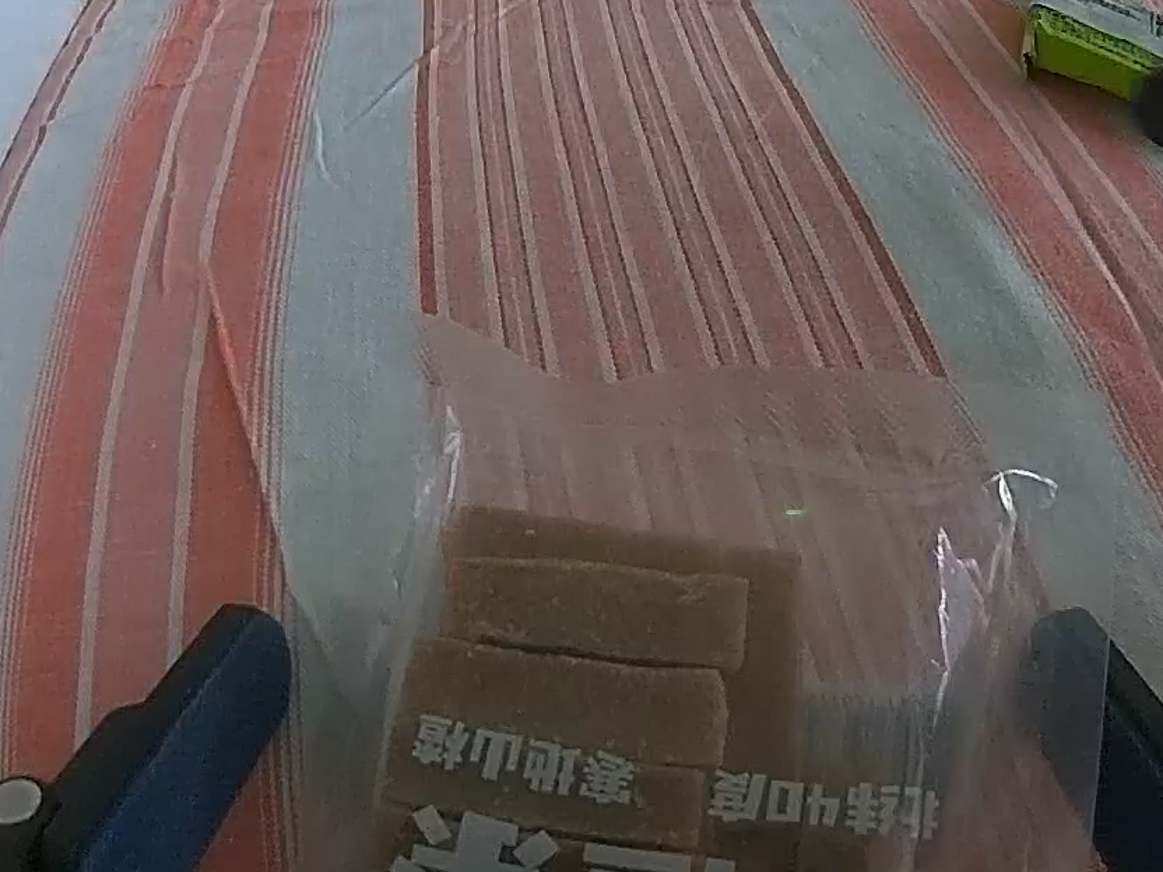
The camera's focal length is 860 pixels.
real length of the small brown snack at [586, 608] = 1.4 in
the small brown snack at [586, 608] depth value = 3.8 in
